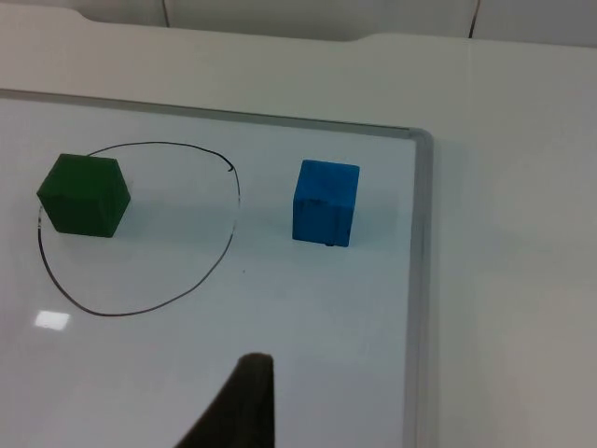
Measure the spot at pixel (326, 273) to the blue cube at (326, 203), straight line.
6.1cm
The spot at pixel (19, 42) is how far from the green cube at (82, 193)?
38.0cm
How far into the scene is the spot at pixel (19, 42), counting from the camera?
72.2cm
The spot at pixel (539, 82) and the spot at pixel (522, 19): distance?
10.0cm
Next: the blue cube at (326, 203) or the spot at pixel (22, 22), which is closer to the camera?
the blue cube at (326, 203)
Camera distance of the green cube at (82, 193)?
46.1cm
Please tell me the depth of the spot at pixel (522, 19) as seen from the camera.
70.3cm
